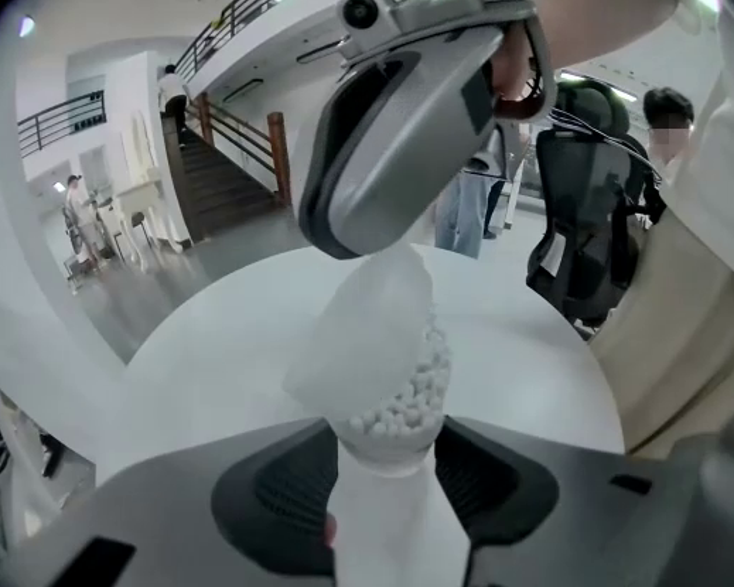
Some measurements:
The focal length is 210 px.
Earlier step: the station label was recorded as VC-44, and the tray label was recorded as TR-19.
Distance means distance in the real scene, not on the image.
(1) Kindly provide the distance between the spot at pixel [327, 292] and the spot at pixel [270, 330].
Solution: Roughly 0.086 m
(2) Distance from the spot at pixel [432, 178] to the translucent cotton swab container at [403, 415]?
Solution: Roughly 0.078 m
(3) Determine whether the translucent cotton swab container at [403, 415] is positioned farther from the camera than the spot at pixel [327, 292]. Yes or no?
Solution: No
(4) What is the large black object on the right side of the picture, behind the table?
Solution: An office chair
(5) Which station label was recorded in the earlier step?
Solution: The station label recorded in the earlier step was VC-44.
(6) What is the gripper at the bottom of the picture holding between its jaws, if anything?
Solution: A translucent container of cotton swabs
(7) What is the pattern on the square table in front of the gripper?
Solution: The table is round and plain white.
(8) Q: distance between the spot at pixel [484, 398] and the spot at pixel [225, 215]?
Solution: Roughly 3.084 m
